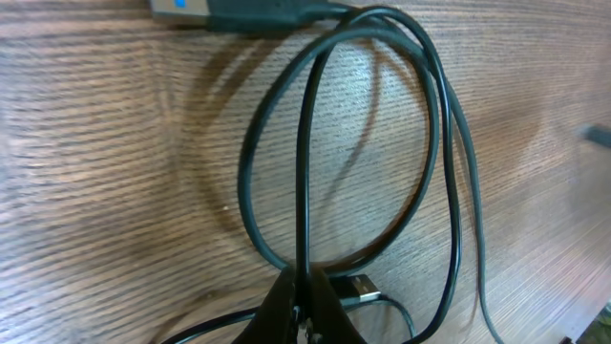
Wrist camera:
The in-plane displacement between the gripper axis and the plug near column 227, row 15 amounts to 2.0 cm to the left and 7.4 cm up.
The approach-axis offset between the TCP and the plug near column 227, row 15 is 2.3 cm.
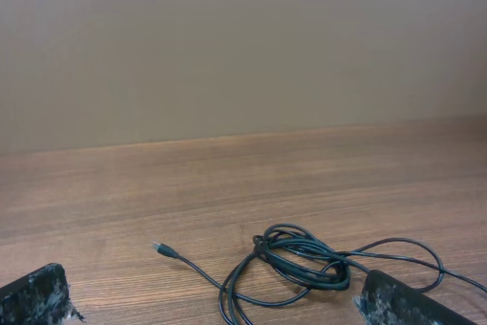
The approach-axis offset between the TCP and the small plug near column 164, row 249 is 19.5 cm.
